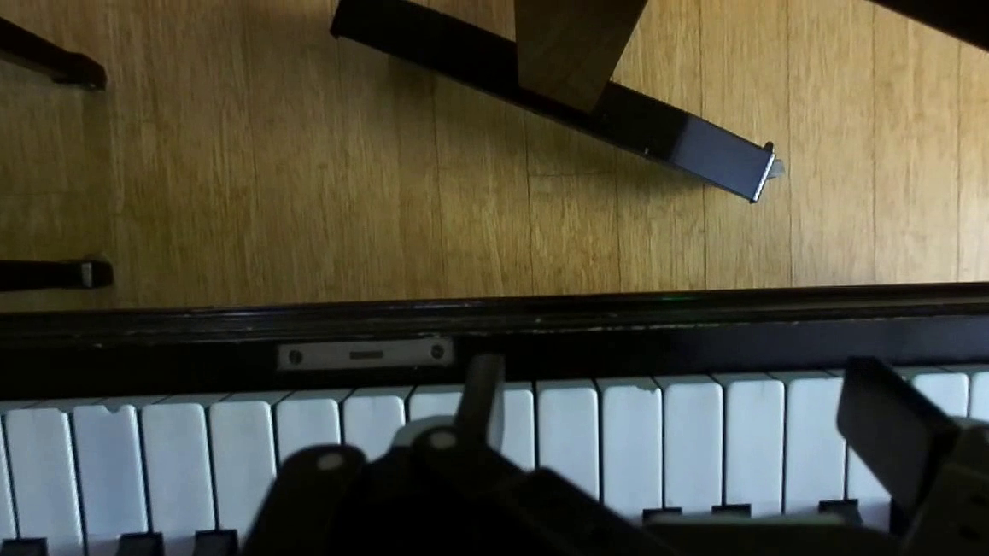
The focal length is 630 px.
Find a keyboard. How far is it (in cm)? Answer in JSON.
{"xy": [685, 434], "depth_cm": 23.4}
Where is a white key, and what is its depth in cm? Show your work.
Pixel: (693, 391)
Edges: (664, 446), (722, 442)
Apparent size = √((722 − 664)² + (446 − 442)²) = 58 px
Physical size ≈ 2.2 cm
Distance from the camera = focal length × physical size / apparent size = 630 × 2.2 / 58 = 23.9 cm
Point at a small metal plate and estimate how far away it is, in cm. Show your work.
Pixel: (430, 351)
Edges: (278, 358), (453, 350)
Apparent size = √((453 − 278)² + (358 − 350)²) = 175 px
Physical size ≈ 6.8 cm
Distance from the camera = focal length × physical size / apparent size = 630 × 6.8 / 175 = 24.5 cm
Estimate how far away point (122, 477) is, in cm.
22.6
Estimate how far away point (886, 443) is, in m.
0.138
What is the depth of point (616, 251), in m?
0.966
